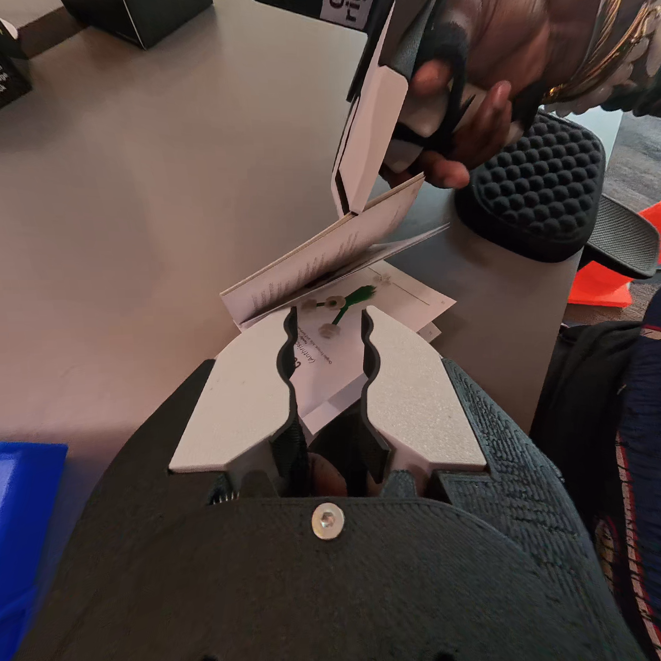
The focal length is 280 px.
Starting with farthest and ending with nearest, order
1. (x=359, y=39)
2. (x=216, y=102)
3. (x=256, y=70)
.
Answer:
(x=359, y=39) → (x=256, y=70) → (x=216, y=102)

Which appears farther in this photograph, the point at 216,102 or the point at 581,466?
the point at 216,102

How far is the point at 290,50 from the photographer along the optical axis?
322 millimetres

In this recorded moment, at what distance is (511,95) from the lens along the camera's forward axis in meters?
0.165

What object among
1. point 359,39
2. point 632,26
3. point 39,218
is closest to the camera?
point 632,26

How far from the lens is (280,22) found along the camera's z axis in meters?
0.337

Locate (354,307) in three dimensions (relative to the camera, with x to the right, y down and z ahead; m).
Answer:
(0.019, -0.018, 0.220)

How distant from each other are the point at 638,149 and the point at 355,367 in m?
2.211

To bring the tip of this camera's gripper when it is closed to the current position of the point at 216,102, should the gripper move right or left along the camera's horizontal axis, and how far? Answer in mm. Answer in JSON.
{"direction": "left", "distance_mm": 116}

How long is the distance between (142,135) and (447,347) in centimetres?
33.4

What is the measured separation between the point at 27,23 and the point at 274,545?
1.777 ft

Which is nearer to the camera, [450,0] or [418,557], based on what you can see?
[418,557]

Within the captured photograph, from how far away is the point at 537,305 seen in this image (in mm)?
235

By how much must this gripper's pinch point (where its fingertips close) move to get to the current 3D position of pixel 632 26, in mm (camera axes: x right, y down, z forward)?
(166, -157, 9)

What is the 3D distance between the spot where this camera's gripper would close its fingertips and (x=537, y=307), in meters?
0.197

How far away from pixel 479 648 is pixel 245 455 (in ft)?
0.163

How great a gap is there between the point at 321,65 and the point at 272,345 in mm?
377

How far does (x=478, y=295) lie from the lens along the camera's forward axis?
0.765 feet

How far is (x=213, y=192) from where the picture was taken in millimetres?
245

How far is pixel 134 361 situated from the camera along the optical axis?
192 millimetres

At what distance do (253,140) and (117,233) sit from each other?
15.2cm

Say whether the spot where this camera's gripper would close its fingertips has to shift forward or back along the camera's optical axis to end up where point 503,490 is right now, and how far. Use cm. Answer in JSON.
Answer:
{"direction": "back", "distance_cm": 8.6}

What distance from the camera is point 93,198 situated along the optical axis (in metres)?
0.232

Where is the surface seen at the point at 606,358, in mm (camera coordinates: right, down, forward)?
(212, 22, 213)

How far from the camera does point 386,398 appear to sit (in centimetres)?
7.9

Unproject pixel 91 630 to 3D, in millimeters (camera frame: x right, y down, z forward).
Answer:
(-33, 41, 38)

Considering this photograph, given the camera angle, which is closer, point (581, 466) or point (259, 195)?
point (581, 466)
